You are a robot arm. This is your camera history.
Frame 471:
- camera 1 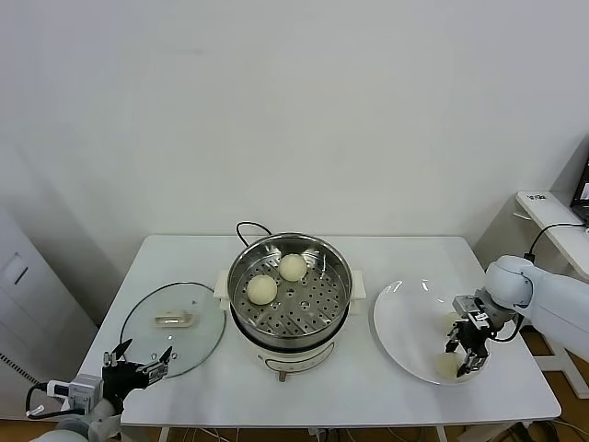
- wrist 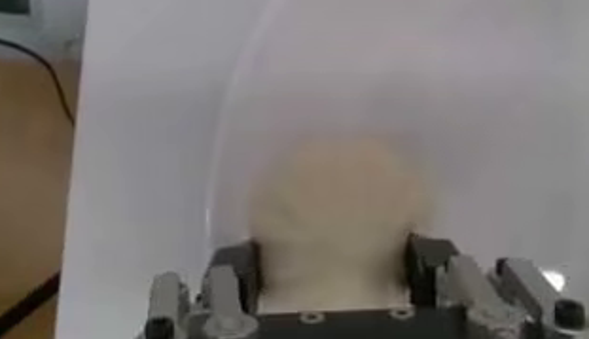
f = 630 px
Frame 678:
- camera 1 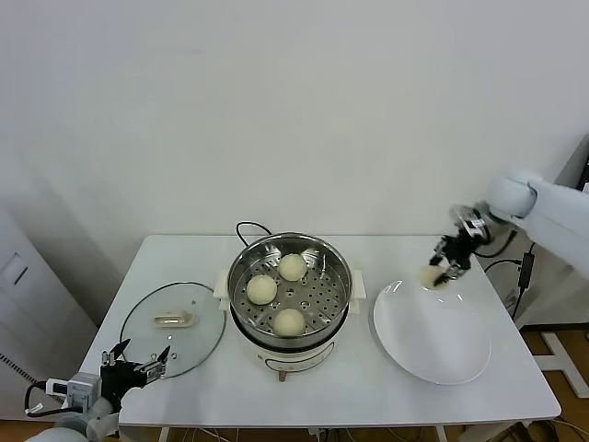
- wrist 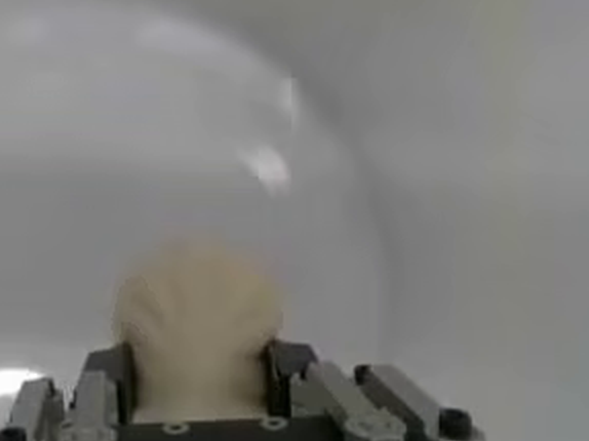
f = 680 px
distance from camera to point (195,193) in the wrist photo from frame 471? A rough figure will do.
It's 260 mm away.

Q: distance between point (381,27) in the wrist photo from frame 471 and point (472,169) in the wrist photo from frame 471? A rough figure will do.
They're about 66 mm apart.

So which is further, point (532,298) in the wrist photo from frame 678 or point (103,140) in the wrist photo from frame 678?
Point (532,298) in the wrist photo from frame 678 is farther.

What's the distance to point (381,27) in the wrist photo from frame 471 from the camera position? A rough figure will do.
Point (381,27) in the wrist photo from frame 471 sits about 238 mm away.

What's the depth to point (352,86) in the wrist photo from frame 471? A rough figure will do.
About 241 mm.

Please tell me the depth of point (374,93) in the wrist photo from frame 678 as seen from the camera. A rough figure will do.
Maybe 422 mm.

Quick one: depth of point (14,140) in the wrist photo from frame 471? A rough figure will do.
About 1064 mm.

